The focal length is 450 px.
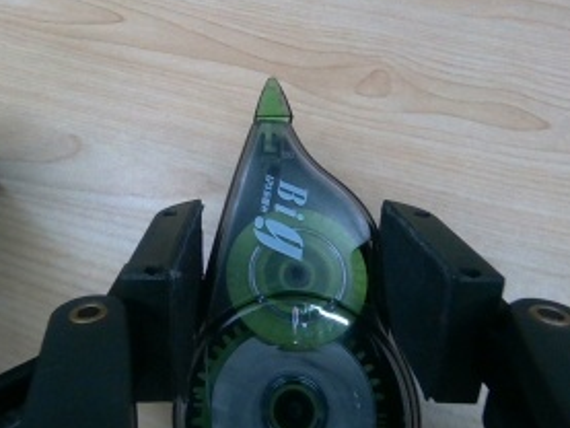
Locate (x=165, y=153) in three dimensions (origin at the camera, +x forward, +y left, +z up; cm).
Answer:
(14.8, 4.0, 2.0)

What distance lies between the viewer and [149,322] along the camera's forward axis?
0.227 ft

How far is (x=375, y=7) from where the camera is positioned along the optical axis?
0.18m

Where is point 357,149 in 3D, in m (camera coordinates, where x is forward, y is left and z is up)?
(0.150, -0.023, 0.021)

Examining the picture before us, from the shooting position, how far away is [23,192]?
0.456ft

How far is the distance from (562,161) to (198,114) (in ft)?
0.40

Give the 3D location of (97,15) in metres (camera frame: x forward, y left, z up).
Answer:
(0.179, 0.078, 0.083)

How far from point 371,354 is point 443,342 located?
0.01m

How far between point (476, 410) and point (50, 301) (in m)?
0.12

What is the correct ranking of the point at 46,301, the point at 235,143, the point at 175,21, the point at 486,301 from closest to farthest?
1. the point at 486,301
2. the point at 46,301
3. the point at 235,143
4. the point at 175,21

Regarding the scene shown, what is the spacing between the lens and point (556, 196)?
144mm

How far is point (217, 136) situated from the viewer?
151 millimetres

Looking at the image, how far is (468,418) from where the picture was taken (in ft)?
0.37

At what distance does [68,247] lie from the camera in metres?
0.13

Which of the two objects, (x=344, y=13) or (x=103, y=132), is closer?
(x=103, y=132)

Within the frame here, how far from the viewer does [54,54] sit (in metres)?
0.17

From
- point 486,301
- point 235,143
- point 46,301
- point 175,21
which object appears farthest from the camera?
point 175,21

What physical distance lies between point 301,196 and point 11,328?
0.301 ft

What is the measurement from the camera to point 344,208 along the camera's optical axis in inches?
3.50

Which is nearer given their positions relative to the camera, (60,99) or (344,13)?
(60,99)

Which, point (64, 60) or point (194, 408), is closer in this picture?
point (194, 408)

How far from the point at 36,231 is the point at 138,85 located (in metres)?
0.07

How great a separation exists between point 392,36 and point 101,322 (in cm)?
15.6
